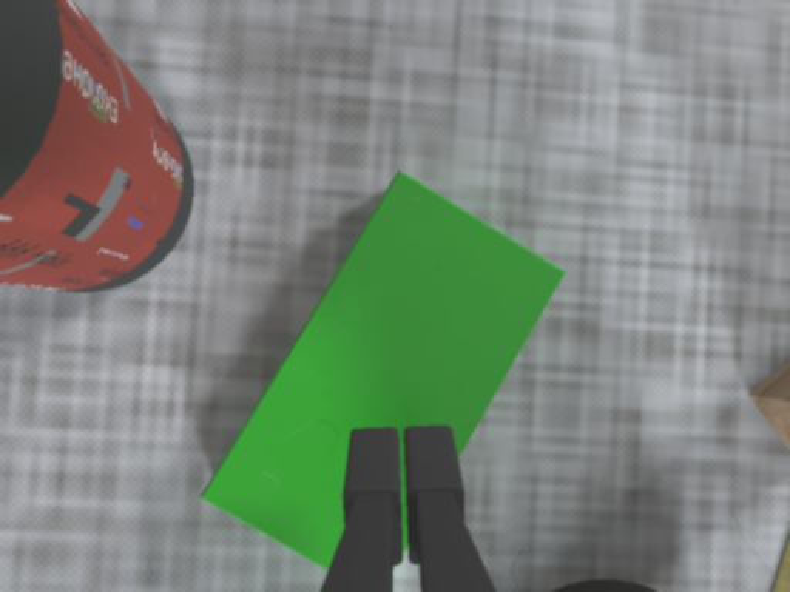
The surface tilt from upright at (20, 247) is 0°.
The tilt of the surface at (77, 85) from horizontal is 90°.
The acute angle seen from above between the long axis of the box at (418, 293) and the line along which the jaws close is 57°.
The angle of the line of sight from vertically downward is 6°.
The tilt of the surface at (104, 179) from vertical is 0°.
